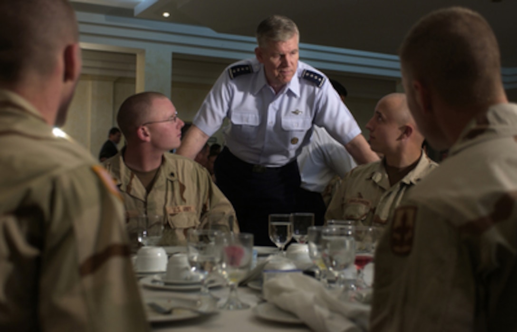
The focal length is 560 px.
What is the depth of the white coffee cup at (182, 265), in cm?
158.9
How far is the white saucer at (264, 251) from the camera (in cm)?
226.8
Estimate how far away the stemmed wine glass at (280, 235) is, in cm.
198.5
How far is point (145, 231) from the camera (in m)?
2.020
